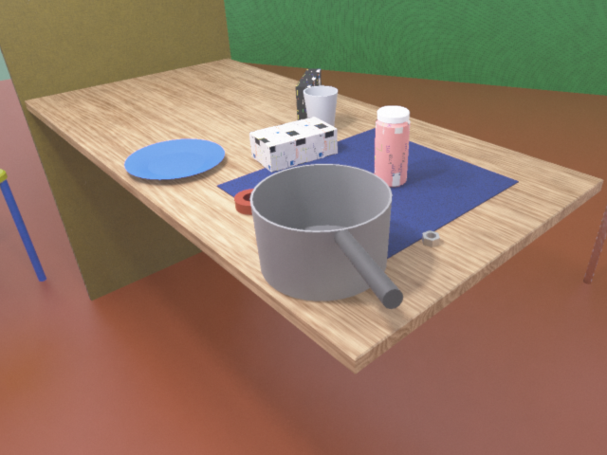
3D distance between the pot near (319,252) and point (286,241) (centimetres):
4.4
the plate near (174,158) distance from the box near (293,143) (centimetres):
27.4
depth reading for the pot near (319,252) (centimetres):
65.1
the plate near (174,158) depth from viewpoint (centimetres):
112.4
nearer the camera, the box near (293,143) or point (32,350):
box near (293,143)
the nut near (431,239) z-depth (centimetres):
79.2
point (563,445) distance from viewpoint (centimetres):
129.2
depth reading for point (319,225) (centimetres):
85.6
